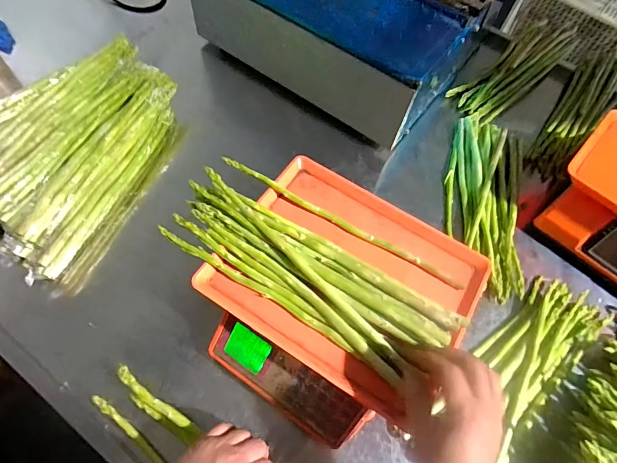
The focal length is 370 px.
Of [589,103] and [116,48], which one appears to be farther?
[589,103]

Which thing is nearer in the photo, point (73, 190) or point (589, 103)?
point (73, 190)

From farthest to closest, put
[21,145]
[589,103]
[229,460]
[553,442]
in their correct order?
1. [589,103]
2. [21,145]
3. [553,442]
4. [229,460]

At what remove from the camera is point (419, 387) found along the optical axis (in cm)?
35.1

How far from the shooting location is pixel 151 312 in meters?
0.54

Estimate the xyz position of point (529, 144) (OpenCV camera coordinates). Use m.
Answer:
(0.442, -0.173, 0.749)

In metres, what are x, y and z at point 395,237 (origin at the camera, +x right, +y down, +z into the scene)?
(0.116, 0.008, 0.500)

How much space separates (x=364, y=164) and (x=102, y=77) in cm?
48.4

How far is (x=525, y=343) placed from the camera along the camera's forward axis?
1.731 ft

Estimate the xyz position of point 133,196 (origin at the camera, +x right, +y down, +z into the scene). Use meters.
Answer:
(-0.300, -0.060, 0.643)

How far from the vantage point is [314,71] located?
73.8cm

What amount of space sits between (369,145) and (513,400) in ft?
1.56

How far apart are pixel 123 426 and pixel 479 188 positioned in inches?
25.48

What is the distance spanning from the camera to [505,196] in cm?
65.9

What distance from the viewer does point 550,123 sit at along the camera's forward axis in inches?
30.11

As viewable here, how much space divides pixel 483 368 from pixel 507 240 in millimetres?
320

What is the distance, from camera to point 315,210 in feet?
1.62

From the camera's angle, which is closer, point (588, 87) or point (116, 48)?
point (116, 48)

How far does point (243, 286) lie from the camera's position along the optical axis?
44.4cm

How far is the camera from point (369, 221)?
1.663 feet

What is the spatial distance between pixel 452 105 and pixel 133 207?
2.164 feet

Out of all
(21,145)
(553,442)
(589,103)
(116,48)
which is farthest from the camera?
(589,103)

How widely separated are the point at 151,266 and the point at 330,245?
280 mm
